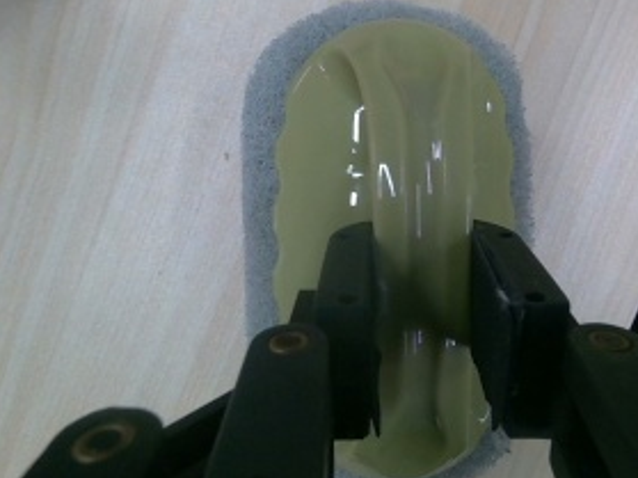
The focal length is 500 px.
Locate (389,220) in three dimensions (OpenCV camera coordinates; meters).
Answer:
(0.015, -0.004, 0.100)

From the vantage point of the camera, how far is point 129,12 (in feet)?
0.525

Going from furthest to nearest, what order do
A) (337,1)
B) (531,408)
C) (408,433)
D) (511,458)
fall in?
(511,458)
(337,1)
(408,433)
(531,408)

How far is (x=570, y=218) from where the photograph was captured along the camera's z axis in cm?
17.1

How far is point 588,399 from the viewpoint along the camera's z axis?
6.1 centimetres

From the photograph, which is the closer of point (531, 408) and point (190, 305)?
point (531, 408)

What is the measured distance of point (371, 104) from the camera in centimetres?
10.4

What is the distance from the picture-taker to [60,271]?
0.559ft

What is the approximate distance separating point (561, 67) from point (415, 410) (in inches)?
5.14

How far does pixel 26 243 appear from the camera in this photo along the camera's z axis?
16.9 cm

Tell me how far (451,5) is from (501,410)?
5.31 inches

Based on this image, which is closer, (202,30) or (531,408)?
(531,408)

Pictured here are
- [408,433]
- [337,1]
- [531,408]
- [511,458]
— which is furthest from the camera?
[511,458]

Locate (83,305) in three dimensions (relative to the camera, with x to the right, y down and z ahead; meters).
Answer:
(-0.077, 0.022, 0.172)

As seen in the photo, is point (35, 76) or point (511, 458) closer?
point (35, 76)

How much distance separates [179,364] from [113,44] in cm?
10.6

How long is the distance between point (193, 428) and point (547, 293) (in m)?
0.056

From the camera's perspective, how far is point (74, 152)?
165 millimetres

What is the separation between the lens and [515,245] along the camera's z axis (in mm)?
91

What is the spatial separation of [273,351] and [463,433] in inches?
2.16

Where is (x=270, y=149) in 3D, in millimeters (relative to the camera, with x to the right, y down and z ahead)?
(-15, -29, 161)

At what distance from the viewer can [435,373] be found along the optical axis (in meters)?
0.101

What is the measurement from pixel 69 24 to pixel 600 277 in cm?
19.8
